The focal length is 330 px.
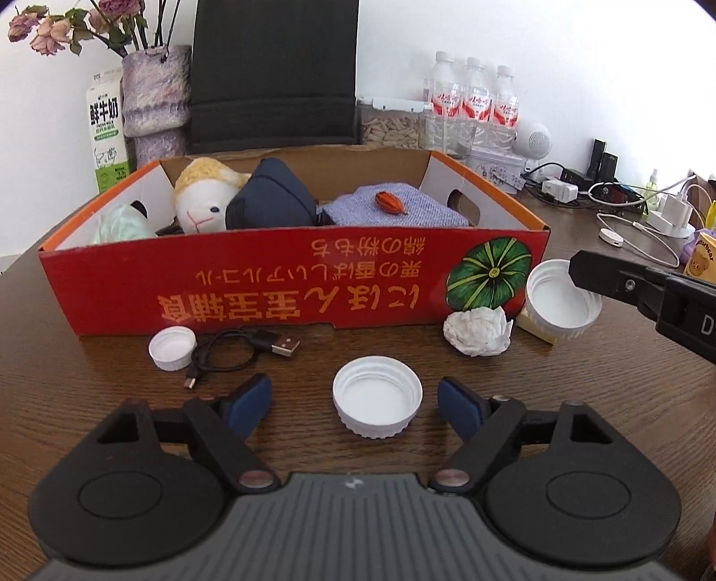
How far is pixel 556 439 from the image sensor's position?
0.228 feet

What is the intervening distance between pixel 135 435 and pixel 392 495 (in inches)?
2.95

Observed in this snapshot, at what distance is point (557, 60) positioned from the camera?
462 millimetres

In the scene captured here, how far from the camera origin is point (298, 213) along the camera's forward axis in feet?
0.726

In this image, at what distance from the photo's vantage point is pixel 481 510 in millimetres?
49

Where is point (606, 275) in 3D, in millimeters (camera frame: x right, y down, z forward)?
(125, -12, 132)

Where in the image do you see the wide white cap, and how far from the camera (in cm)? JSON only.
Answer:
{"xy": [377, 396], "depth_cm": 15.5}

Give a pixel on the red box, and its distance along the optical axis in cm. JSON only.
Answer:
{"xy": [278, 286], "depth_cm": 17.6}

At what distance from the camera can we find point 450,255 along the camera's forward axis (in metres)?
0.179

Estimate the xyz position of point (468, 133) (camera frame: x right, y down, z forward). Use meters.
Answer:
(0.182, -0.267, 0.468)

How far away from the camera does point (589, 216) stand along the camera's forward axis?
46.1 centimetres

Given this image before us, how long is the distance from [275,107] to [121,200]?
0.287 meters

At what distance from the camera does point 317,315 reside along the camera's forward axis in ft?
0.637

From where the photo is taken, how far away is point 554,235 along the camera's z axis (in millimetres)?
366

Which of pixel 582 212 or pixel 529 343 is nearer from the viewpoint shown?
pixel 529 343

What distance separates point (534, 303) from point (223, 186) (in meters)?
0.229

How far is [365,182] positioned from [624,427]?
350mm

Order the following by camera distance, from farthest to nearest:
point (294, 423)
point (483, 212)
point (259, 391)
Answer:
1. point (483, 212)
2. point (294, 423)
3. point (259, 391)
